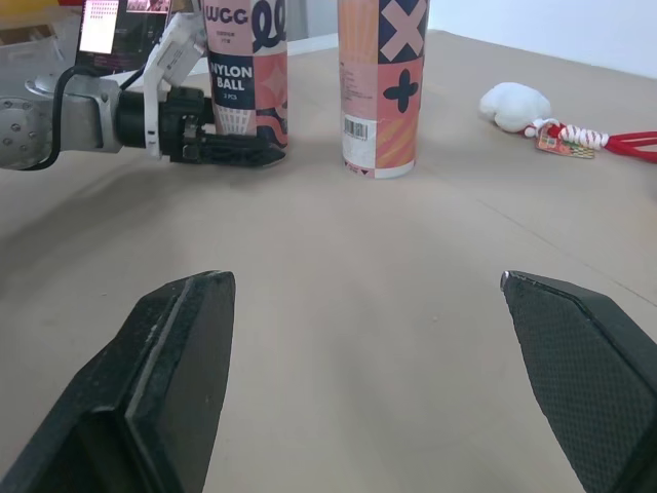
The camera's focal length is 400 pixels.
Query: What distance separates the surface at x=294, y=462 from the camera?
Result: 0.149 metres
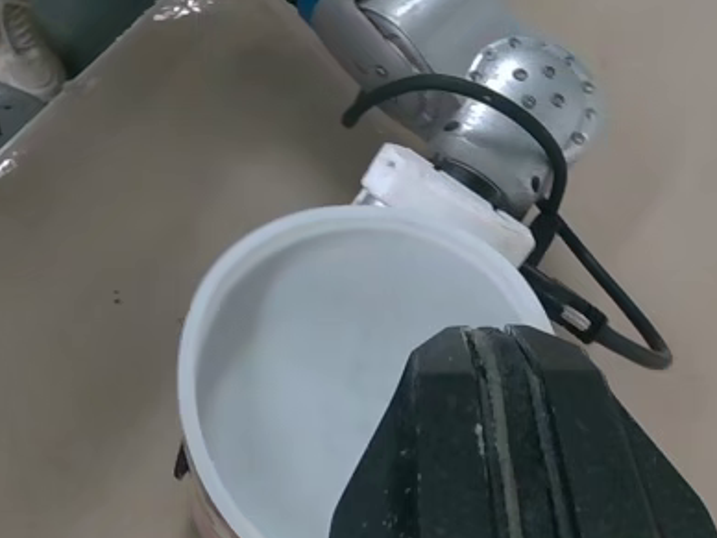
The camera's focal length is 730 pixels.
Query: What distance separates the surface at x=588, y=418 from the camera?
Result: 0.067 metres
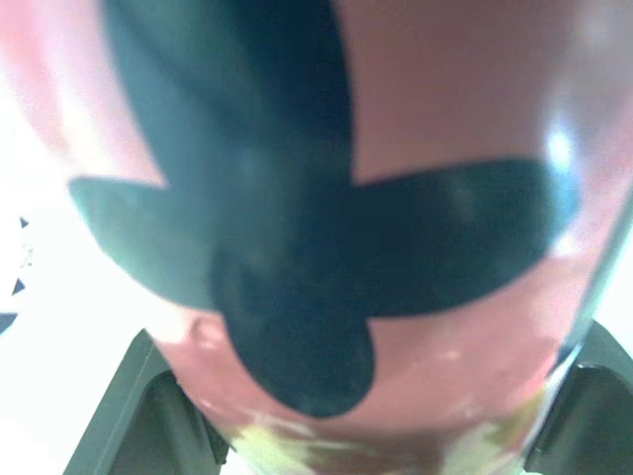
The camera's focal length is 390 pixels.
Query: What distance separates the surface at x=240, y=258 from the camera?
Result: 0.066 metres
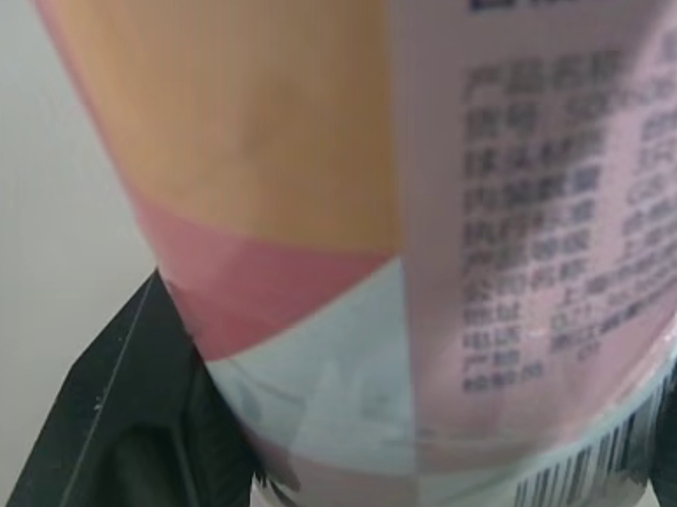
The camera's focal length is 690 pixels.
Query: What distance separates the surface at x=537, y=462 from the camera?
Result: 0.060 metres
